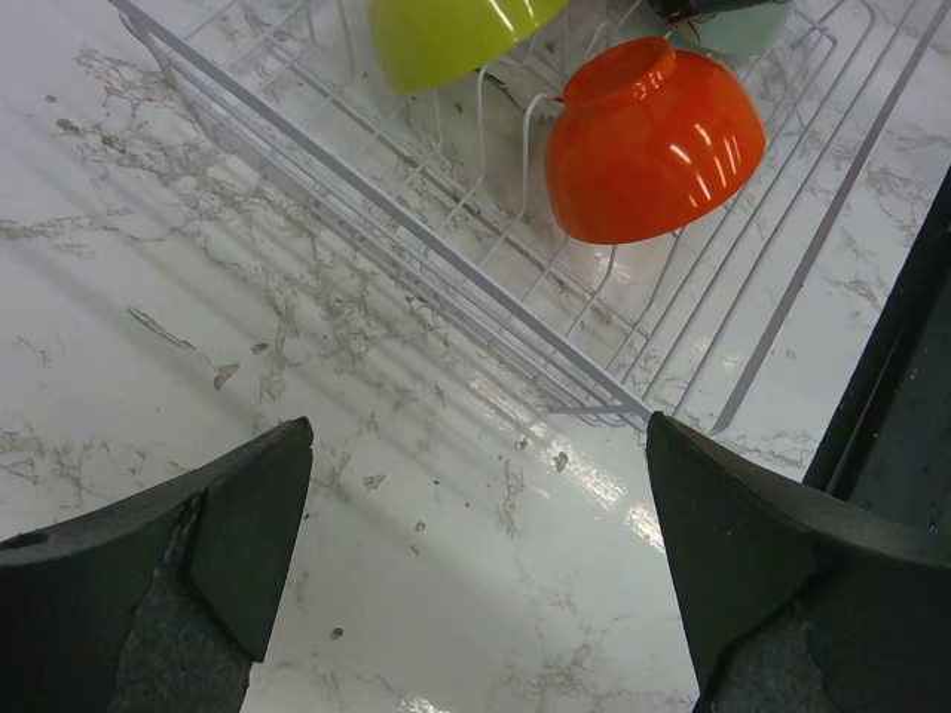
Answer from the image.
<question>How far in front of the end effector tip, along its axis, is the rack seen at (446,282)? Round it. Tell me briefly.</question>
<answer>16 centimeters from the fingertips.</answer>
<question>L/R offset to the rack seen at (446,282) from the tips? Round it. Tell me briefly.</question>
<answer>Estimate: 2 centimeters left.</answer>
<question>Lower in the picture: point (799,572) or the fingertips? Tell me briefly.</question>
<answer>In the picture, point (799,572) appears lower than the fingertips.</answer>
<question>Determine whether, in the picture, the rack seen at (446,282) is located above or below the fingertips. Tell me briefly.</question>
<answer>In the picture, the rack seen at (446,282) is above the fingertips.</answer>
